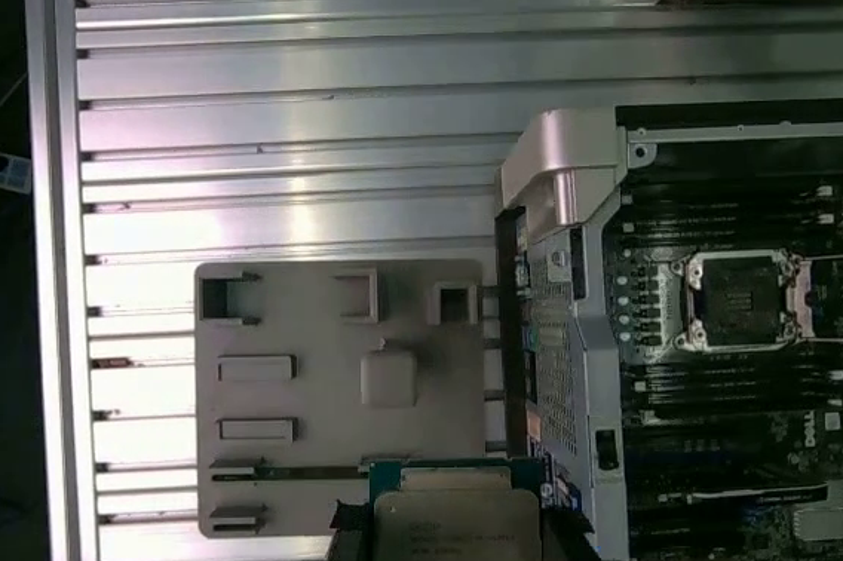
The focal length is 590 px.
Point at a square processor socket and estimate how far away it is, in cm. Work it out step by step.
Location: (735, 288)
Opposite edges: (686, 301), (785, 301)
Apparent size = 785 - 686 = 99 px
Physical size ≈ 7.7 cm
Depth = focal length * physical size / apparent size = 590 * 7.7 / 99 = 45.9 cm
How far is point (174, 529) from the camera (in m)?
0.45
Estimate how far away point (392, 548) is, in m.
0.15
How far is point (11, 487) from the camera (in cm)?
125.4
